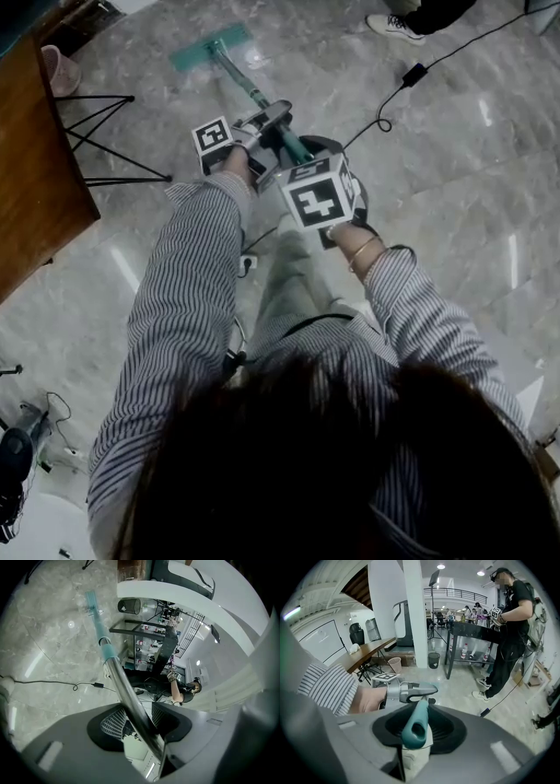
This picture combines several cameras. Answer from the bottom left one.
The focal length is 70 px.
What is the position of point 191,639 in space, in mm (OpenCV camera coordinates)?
(5211, -3263, 5426)

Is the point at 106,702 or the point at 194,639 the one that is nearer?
the point at 106,702

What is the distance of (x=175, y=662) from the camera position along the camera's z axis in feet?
25.115

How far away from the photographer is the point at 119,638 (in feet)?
3.498

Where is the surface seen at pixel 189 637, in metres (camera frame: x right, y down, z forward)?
(5.064, -3.449, 5.342)

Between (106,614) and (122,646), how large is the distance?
736 millimetres

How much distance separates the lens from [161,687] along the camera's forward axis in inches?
34.12

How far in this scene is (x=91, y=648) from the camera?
611mm

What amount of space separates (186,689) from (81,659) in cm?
134.4

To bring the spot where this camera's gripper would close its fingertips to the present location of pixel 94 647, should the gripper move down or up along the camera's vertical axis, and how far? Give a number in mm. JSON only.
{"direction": "up", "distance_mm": 332}

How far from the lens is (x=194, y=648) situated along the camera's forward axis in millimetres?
5806

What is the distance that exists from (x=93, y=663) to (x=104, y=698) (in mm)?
823

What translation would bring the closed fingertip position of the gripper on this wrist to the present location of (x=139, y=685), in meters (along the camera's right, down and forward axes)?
(-0.027, 0.152, 0.822)

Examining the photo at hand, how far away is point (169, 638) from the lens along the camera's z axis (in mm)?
607

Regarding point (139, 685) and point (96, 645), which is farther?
point (139, 685)

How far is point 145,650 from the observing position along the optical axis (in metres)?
1.127

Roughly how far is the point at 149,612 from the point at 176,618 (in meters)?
5.968

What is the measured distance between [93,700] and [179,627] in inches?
302.95

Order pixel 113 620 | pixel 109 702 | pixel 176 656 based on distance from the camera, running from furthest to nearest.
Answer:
pixel 176 656
pixel 109 702
pixel 113 620

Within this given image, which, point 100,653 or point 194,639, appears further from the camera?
point 194,639

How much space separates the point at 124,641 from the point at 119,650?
226 millimetres

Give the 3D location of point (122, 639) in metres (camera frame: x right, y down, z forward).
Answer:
(-0.332, -0.626, 1.191)

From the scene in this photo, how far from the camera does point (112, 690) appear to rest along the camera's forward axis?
4.774 ft

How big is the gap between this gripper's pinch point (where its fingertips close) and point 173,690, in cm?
80.3

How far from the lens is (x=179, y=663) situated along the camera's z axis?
294.85 inches

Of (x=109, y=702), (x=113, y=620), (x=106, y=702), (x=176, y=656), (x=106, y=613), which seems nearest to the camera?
(x=106, y=613)

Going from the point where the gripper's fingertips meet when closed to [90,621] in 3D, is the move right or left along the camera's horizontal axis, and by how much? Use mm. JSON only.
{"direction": "left", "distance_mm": 491}
